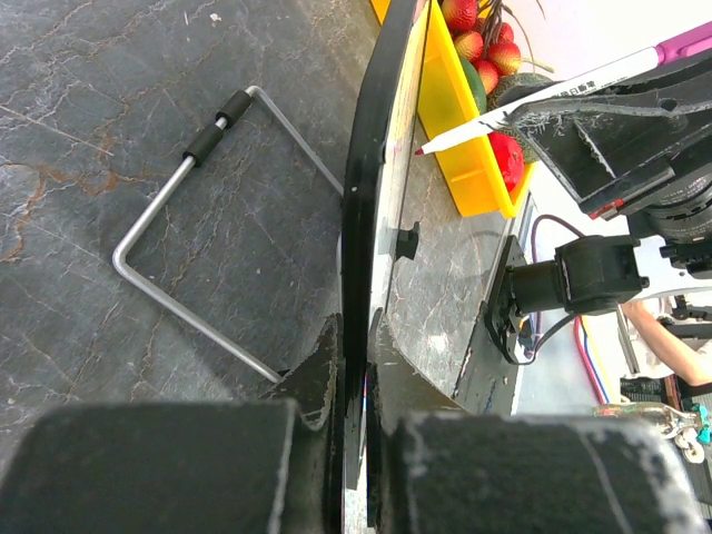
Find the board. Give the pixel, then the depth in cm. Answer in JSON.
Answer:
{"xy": [362, 211], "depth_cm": 9.8}

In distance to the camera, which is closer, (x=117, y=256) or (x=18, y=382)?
(x=18, y=382)

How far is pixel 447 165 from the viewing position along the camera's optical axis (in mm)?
482

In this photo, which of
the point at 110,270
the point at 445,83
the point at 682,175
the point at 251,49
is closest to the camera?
the point at 110,270

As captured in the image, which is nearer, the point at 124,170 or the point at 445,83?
the point at 124,170

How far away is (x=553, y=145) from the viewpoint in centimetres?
24.0

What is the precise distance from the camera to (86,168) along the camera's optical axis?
0.602 ft

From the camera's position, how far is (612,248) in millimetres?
482

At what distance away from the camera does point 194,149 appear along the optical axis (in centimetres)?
22.4

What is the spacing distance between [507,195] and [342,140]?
206 millimetres

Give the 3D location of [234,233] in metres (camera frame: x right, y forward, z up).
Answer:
(-0.071, 0.240, 0.019)

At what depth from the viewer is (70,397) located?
163 millimetres

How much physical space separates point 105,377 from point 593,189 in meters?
0.27

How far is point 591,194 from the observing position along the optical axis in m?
0.26

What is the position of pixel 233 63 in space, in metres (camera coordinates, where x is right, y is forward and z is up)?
(-0.080, 0.265, 0.125)

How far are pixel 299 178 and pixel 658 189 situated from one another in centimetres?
21.7

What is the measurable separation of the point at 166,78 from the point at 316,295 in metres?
0.15

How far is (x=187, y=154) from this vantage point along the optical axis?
8.75 inches
